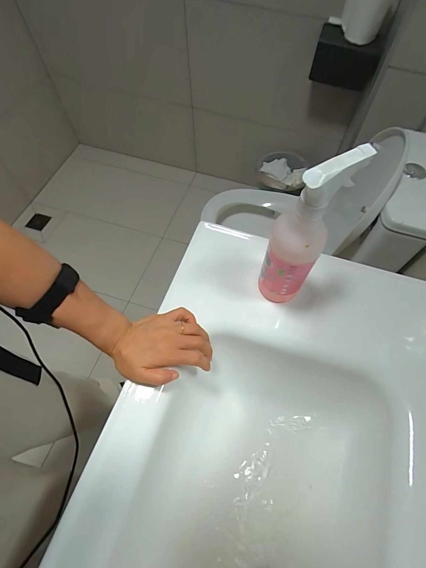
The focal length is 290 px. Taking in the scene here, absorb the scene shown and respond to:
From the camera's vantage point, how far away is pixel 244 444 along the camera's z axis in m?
0.478

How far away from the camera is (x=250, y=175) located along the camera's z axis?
1.649m

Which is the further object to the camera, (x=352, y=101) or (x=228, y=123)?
(x=228, y=123)

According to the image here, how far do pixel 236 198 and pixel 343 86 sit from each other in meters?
0.534

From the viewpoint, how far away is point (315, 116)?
48.21 inches

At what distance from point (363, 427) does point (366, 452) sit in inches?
1.46

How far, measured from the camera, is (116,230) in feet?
5.501

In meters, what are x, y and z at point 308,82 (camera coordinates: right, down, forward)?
(0.352, -0.728, 1.082)

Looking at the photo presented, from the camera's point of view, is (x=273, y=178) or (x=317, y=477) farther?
(x=273, y=178)

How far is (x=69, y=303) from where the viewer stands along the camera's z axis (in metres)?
0.345

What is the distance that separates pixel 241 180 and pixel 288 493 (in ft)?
5.126

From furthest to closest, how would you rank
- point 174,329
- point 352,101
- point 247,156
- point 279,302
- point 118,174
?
1. point 118,174
2. point 247,156
3. point 352,101
4. point 279,302
5. point 174,329

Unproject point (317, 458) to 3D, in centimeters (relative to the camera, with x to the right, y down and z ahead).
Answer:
(17.4, 29.1, 45.8)

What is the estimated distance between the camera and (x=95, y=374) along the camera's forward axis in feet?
3.824

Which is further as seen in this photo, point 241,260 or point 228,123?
point 228,123

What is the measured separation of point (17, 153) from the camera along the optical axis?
144.3cm

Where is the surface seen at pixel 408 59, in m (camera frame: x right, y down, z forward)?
(0.585, -0.668, 0.877)

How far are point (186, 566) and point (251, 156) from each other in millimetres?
1611

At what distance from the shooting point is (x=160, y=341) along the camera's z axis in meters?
0.395

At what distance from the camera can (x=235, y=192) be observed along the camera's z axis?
1.146 metres

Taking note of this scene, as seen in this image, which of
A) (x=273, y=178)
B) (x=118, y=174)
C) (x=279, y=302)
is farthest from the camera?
(x=118, y=174)

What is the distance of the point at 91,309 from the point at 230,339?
0.676ft

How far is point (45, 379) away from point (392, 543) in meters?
0.614
